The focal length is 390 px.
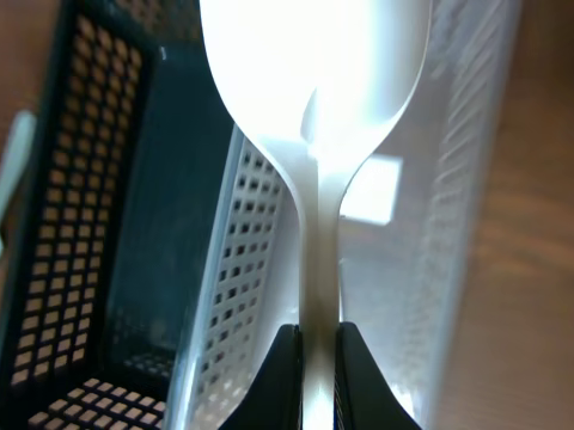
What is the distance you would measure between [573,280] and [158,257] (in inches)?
11.94

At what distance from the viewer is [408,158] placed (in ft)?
0.894

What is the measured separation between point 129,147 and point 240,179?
0.133 m

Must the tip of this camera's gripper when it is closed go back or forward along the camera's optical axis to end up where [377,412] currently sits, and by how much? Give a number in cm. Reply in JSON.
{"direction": "back", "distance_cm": 3.9}

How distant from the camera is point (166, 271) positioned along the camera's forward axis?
1.043ft

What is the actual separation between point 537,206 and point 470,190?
0.147 feet

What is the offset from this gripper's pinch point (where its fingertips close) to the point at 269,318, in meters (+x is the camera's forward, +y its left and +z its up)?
(0.199, 0.018, -0.044)

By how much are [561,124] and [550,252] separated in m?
0.088

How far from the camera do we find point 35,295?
26.2 cm

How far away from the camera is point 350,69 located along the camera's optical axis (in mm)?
104

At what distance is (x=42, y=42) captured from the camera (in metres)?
0.359

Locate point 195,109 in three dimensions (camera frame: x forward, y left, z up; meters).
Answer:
(0.313, 0.072, 0.084)

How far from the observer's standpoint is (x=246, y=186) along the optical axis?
0.226 m

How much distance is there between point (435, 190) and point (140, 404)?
26.5cm

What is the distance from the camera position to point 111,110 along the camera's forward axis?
28.7 cm

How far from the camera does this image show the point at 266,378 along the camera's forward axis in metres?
0.067

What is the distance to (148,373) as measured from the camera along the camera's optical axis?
0.318m

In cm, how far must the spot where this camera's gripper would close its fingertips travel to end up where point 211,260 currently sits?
13.0

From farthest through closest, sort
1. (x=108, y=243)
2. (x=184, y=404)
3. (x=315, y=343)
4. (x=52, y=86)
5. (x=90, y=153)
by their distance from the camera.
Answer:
(x=108, y=243)
(x=90, y=153)
(x=52, y=86)
(x=184, y=404)
(x=315, y=343)

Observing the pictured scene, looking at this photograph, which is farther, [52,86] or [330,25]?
[52,86]

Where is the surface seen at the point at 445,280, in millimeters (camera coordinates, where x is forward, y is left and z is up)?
(267, -112, -46)

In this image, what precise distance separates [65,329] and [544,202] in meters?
0.352

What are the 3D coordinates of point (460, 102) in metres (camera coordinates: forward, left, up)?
(0.267, -0.124, 0.080)

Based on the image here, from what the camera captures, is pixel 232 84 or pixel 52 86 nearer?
pixel 232 84

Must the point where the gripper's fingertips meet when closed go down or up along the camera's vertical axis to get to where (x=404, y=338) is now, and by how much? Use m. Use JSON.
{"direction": "down", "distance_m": 0.054}

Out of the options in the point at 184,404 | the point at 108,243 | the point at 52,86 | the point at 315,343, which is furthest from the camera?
the point at 108,243
